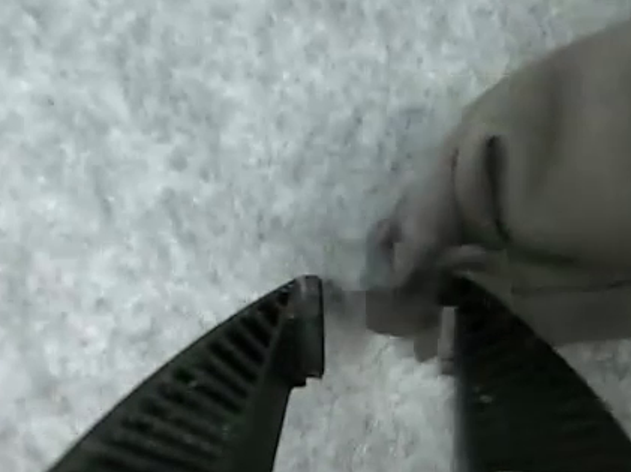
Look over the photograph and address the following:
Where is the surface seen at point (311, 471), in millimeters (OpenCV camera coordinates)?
(-1, 48, 143)

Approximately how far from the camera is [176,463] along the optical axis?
0.088m

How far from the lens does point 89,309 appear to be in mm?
131

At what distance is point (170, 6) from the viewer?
11.1 cm

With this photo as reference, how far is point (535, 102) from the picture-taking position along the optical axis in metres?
0.117

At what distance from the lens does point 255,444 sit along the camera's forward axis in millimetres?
99

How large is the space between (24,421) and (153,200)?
52 mm

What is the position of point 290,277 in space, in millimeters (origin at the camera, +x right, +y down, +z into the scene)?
(-5, 8, 129)

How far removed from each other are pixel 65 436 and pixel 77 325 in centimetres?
2.4

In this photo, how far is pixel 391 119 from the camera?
0.388 feet

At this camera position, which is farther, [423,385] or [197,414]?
[423,385]

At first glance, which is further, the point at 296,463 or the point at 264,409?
the point at 296,463

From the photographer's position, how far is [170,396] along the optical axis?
10.0 cm

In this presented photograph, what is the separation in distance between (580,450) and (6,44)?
105 mm

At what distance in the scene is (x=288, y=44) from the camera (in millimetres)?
114

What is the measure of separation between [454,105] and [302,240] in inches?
1.45

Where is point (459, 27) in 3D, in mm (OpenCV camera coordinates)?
(25, -36, 114)

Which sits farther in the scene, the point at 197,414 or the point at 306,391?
the point at 306,391

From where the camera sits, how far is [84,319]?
0.131 metres

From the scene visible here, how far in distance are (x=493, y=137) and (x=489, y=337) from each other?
3.5 cm
